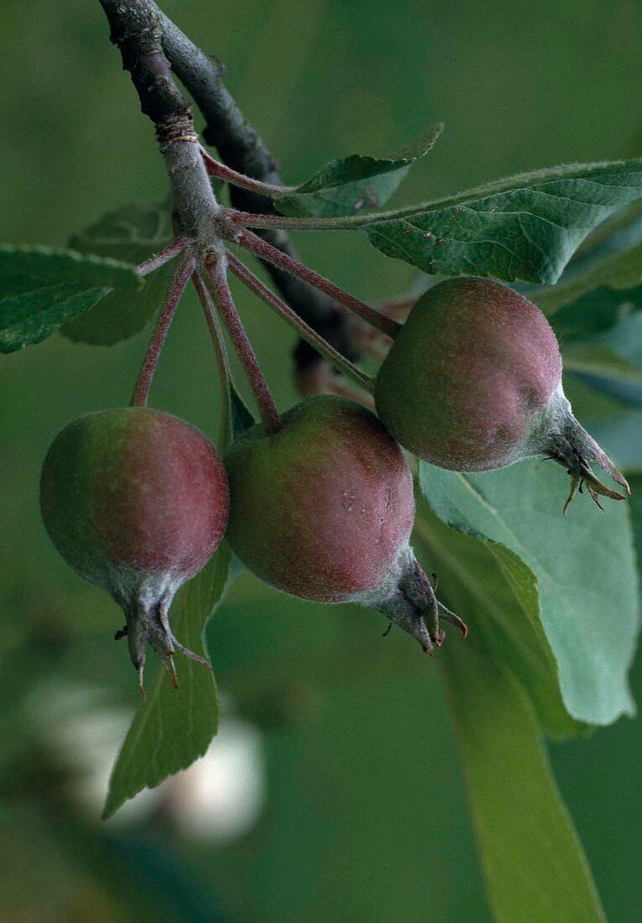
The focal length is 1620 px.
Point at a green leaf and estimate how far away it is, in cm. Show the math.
Location: (172, 708)
Endpoints: (106, 819), (227, 547)
Apparent size = √((227 - 106)² + (819 - 547)²) = 298 px
Real size ≈ 3.8 cm
Depth = focal length × real size / apparent size = 1620 × 3.8 / 298 = 20.7 cm
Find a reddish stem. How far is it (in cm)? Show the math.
Location: (240, 341)
Endpoints: (211, 258), (275, 430)
Apparent size = √((275 - 211)² + (430 - 258)²) = 184 px
Real size ≈ 2.1 cm
Depth = focal length × real size / apparent size = 1620 × 2.1 / 184 = 18.5 cm
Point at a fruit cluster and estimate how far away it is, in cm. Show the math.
Location: (318, 471)
Endpoints: (69, 560), (558, 388)
Apparent size = √((558 - 69)² + (560 - 388)²) = 518 px
Real size ≈ 5.6 cm
Depth = focal length × real size / apparent size = 1620 × 5.6 / 518 = 17.5 cm
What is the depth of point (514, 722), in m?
0.246
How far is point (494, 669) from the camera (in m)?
0.251
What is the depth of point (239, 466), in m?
0.181
